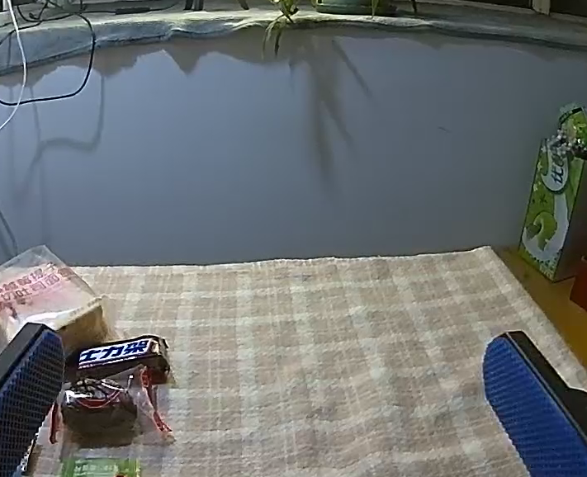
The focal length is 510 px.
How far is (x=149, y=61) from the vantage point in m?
0.75

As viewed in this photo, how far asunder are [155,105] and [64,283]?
0.49 metres

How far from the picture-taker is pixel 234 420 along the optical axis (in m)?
0.31

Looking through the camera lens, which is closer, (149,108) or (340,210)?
(149,108)

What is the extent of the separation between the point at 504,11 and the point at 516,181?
0.88 metres

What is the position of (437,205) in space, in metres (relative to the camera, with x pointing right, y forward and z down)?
(0.266, 0.915, -0.059)

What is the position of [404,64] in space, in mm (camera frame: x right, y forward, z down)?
(185, 791, -283)

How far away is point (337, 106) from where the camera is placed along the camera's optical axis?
0.81 meters

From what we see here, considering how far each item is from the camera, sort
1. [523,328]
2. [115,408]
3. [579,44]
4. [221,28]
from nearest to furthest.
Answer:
[115,408]
[523,328]
[221,28]
[579,44]

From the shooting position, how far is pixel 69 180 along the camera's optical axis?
82.7 centimetres

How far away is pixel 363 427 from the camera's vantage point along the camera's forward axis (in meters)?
0.31

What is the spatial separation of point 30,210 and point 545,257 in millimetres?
965

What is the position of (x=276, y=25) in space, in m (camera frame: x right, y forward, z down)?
(-0.023, 0.712, -0.316)

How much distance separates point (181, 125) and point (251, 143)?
0.12 m

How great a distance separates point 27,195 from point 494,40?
87.5 cm

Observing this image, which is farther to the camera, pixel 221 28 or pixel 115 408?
pixel 221 28

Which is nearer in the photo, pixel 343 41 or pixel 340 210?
pixel 343 41

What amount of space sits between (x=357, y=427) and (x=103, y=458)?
159 mm

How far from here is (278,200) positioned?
0.88m

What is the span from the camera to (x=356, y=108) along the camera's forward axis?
2.687ft

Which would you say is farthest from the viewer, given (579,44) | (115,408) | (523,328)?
(579,44)

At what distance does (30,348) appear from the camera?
92 millimetres

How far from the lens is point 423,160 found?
2.861 ft
